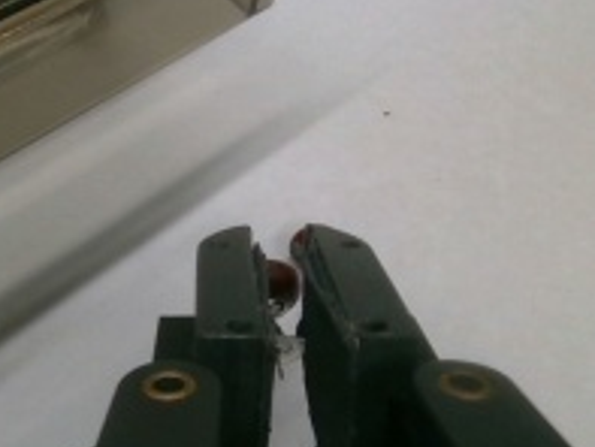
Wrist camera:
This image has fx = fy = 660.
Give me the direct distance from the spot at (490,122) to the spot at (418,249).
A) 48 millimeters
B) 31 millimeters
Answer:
A
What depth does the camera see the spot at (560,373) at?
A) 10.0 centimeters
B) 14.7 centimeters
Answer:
B
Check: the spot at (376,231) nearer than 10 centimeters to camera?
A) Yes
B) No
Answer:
B
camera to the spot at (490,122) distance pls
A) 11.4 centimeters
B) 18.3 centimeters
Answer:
B
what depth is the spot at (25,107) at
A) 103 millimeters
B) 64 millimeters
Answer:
A
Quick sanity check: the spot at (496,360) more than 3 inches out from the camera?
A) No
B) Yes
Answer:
B
